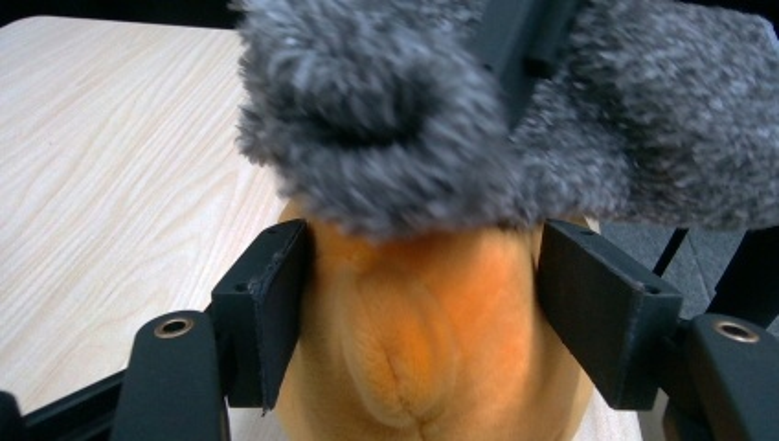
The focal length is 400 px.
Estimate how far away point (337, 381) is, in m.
0.082
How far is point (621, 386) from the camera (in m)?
0.070
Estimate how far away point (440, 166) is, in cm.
6.5
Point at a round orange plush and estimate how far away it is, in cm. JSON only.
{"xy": [434, 361], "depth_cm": 7.5}
